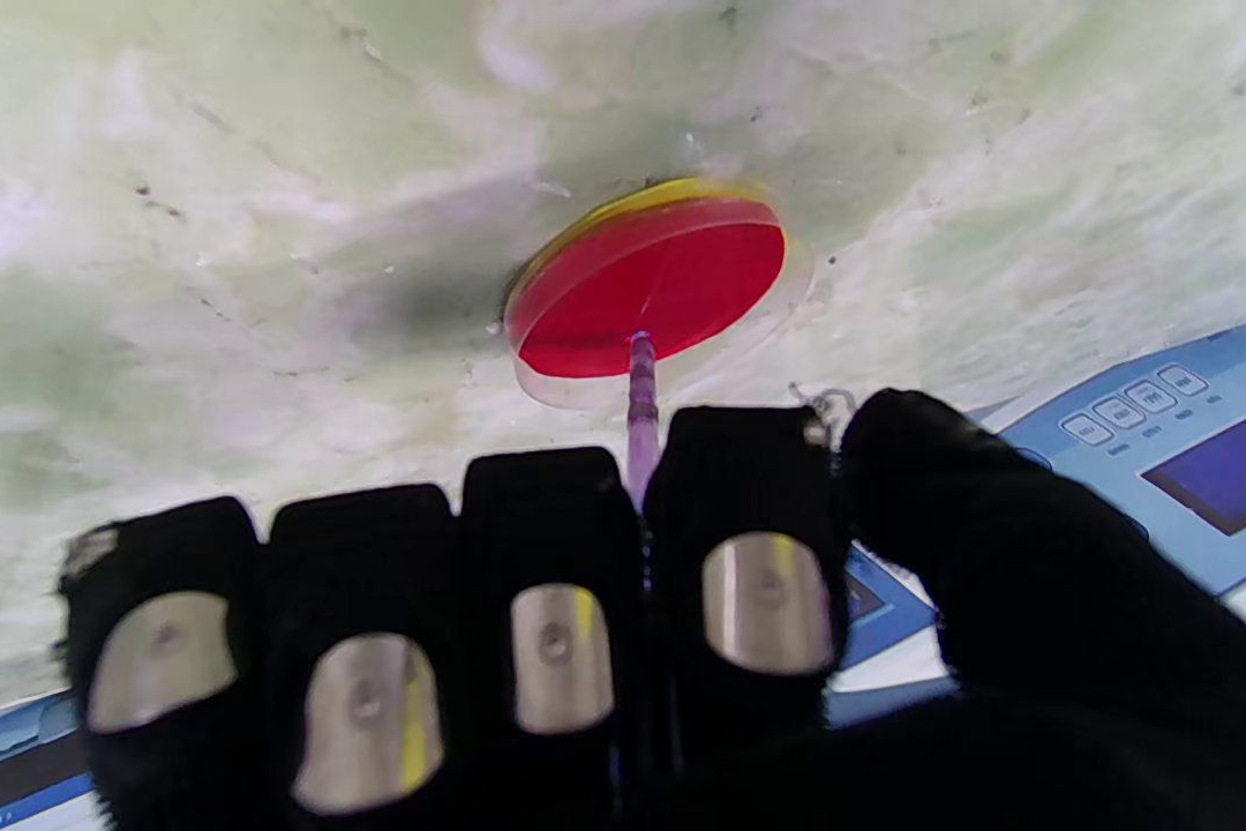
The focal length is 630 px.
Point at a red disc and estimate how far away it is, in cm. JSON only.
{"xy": [672, 269], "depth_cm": 15.9}
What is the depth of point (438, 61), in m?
0.103
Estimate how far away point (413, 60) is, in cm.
10.1
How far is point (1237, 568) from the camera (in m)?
0.426
